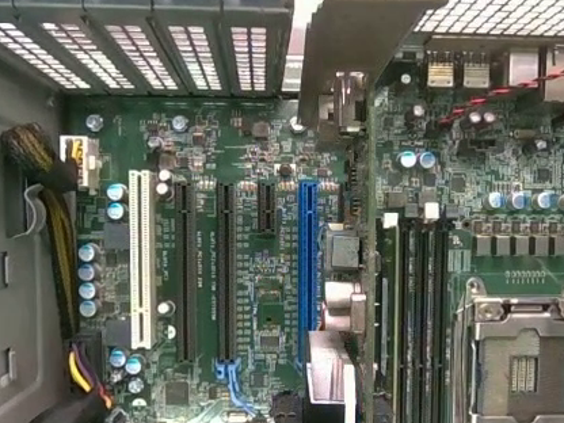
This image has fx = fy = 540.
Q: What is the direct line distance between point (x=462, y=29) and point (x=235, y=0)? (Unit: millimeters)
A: 118 mm.
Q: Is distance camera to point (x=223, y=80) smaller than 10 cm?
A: No.
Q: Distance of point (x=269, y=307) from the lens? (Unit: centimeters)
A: 26.9 cm.
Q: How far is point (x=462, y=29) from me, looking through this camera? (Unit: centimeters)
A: 23.6 cm.
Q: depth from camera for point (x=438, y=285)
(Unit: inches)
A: 10.7 in.
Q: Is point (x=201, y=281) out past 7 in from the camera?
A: Yes.
